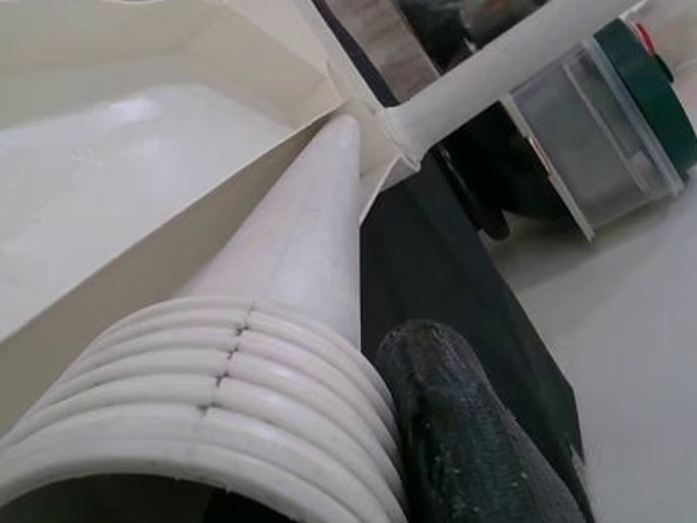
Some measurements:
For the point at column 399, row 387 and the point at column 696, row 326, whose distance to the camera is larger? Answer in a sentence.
It's the point at column 696, row 326.
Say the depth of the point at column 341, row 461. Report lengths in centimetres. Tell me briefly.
Maybe 6 centimeters.
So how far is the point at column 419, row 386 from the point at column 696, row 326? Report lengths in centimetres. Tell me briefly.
90 centimeters
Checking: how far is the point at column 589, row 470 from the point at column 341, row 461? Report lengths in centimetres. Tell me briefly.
Around 82 centimeters.
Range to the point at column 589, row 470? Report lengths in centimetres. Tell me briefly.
78 centimeters or so.
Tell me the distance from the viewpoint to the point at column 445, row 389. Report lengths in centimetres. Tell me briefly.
Roughly 7 centimeters from the viewpoint.
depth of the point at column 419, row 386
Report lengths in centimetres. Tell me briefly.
Roughly 7 centimeters from the viewpoint.
